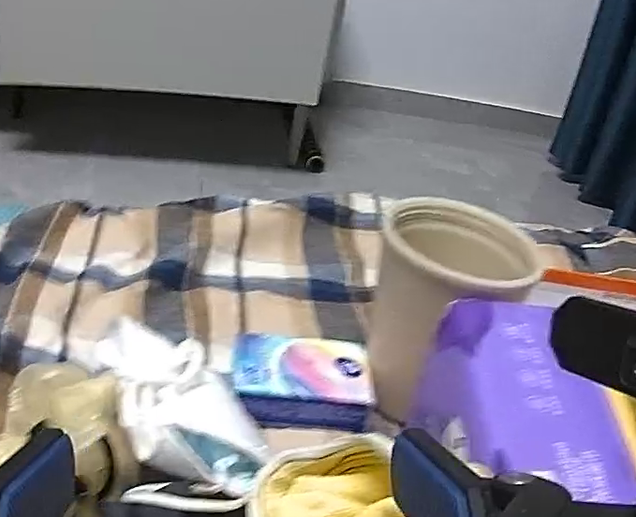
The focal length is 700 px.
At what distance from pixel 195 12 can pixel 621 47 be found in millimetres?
1014

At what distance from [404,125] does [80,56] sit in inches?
35.67

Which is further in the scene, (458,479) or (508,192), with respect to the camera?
(508,192)

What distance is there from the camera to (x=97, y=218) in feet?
1.604

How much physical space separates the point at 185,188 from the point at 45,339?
98.6 centimetres

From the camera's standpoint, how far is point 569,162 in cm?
170.3

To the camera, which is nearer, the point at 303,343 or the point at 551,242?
the point at 303,343

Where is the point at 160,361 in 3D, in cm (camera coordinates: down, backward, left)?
(4.4, -29.2, 6.7)

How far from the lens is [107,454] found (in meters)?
0.257

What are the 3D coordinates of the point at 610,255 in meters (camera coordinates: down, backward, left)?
(-0.004, -0.564, -0.253)

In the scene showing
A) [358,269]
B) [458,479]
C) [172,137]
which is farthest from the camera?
[172,137]

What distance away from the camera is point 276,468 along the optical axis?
26.9 centimetres

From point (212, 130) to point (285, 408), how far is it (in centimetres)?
126.5

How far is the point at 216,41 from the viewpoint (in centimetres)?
117.8

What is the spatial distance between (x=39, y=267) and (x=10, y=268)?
0.019 m

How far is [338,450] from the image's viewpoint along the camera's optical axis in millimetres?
257

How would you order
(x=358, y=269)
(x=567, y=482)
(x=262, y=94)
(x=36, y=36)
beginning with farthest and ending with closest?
(x=262, y=94), (x=36, y=36), (x=358, y=269), (x=567, y=482)

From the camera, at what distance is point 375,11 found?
168.1 centimetres

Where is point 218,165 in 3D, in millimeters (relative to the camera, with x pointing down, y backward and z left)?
(-193, -1422, 203)

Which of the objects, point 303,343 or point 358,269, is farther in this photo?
point 358,269

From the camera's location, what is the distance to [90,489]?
0.830ft

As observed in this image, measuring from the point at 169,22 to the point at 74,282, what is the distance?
0.852 meters

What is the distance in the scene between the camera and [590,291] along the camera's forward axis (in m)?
0.467
